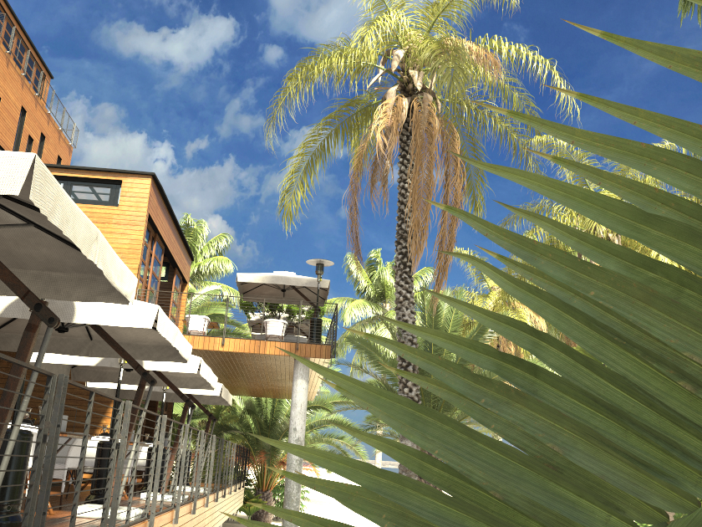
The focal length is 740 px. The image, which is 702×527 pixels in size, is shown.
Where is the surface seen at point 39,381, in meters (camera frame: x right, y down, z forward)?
(-6.91, 2.61, 16.29)

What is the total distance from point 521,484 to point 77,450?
8.33 meters

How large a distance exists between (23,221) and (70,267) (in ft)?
2.01

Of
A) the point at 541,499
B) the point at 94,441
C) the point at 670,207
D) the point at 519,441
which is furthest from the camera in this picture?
the point at 94,441

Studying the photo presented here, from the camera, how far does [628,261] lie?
0.43 m

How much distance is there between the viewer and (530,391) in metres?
0.46

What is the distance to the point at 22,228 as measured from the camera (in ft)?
16.6

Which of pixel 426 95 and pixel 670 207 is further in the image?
pixel 426 95

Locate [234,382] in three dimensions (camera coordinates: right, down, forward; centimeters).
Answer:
(-374, 381, 2373)

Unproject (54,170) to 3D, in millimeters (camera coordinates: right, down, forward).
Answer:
(-7144, -2245, 17564)

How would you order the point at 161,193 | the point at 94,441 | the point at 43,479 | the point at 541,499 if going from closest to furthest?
the point at 541,499 < the point at 43,479 < the point at 94,441 < the point at 161,193

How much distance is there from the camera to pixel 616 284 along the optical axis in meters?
0.40

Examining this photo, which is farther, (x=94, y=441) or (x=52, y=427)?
(x=94, y=441)

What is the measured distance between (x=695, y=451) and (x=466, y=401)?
0.18 meters

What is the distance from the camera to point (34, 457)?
153 inches

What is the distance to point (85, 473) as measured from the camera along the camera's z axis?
32.7ft

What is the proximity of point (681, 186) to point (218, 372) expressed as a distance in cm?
2151

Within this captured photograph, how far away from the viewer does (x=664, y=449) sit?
0.38 m

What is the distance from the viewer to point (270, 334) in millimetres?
18680

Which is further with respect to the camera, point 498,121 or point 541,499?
point 498,121

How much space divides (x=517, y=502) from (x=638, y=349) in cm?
12

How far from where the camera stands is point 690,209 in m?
0.38

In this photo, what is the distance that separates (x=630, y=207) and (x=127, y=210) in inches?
707
